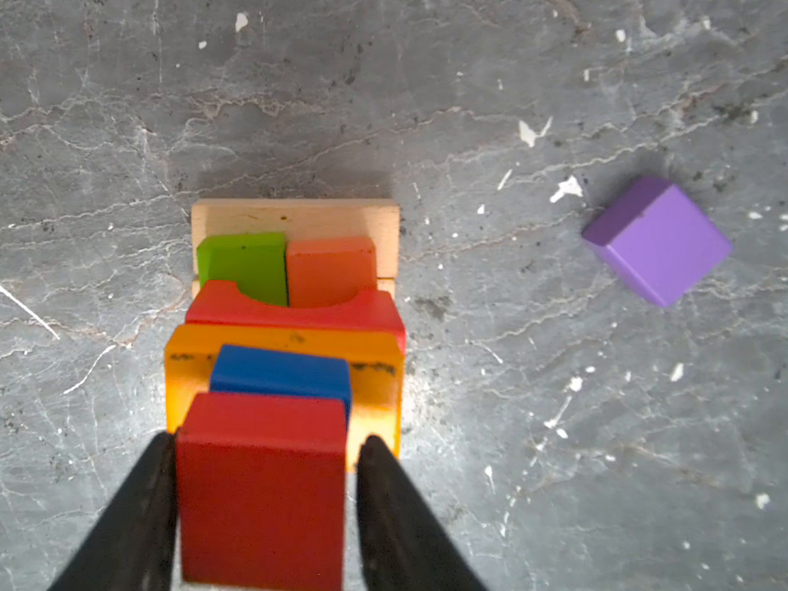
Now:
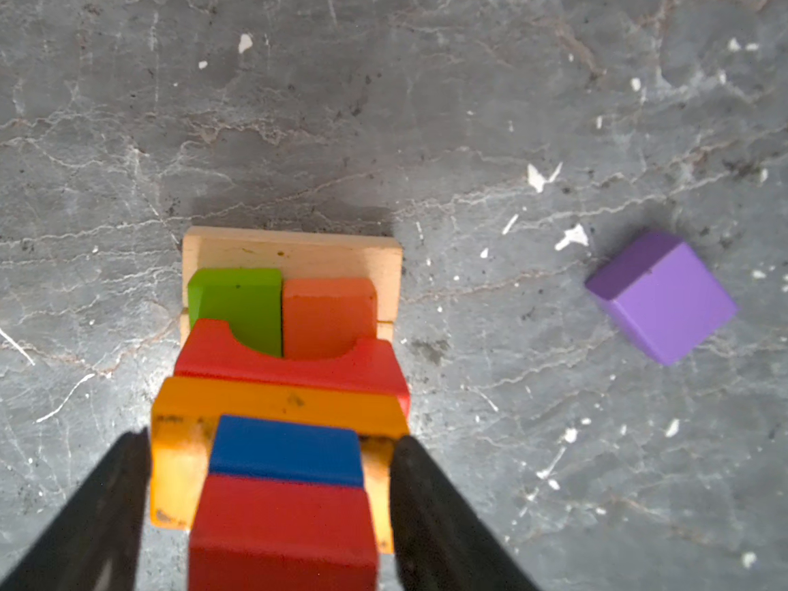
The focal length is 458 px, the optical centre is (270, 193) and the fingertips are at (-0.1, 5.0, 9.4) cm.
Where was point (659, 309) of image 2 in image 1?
[653, 252]
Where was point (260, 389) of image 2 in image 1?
[263, 331]
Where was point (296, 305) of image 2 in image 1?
[299, 262]
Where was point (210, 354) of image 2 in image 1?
[218, 306]
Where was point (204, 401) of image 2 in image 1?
[211, 341]
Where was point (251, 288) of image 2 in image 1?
[255, 248]
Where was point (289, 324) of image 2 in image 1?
[293, 280]
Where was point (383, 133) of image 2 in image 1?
[377, 98]
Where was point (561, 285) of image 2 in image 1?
[558, 236]
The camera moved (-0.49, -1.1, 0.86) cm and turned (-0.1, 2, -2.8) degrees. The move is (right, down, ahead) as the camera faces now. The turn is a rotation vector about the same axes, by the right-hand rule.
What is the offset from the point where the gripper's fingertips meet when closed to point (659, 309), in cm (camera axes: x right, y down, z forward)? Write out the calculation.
In image 1: (653, 252)
Lens distortion: small, but non-square pixels can throw off triangulation
Estimated depth ≈ 14.9 cm
Right of the camera ≈ 12.8 cm
Down from the camera ≈ 3.6 cm
From the fingertips = (right, down, depth) - fingertips = (12.8, 3.6, 14.9) - (-0.1, 5.0, 9.4) = (12.9, -1.4, 5.5) cm
Would the fingertips close on that exact spot? no
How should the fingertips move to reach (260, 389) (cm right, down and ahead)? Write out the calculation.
In image 1: (263, 331)
Lens distortion: small
Without the rotation = (263, 331) rotated by (0.1, -2, 2.8) degrees = (240, 329)
Shift in y = 329 - 389 = -60 px
Pixels from centre = 329 - 193 = 136 px
Depth = (focal length · move down - pixels from centre · move ahead) / shift = (458 · (-1.1) - 136 · 0.86) / (-60) = (-503.8 - 116.96) / (-60) = -620.76 / (-60) = 10.3 cm
Right of the camera ≈ -0.2 cm
Down from the camera ≈ 4.1 cm
From the fingertips = (right, down, depth) - fingertips = (-0.2, 4.1, 10.3) - (-0.1, 5.0, 9.4) = (-0.1, -0.9, 0.9) cm
Would the fingertips close on that exact spot? maybe
